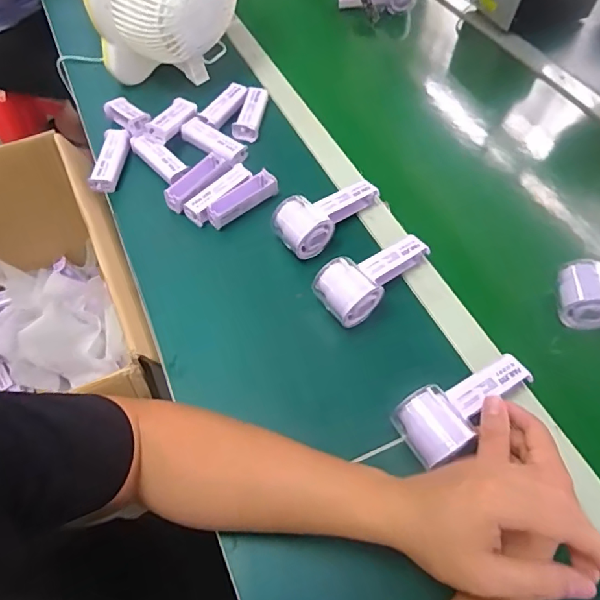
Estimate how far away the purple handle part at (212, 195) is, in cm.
66.4
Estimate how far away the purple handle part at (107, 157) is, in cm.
69.9
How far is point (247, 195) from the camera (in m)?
0.634
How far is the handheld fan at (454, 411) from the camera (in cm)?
47.3
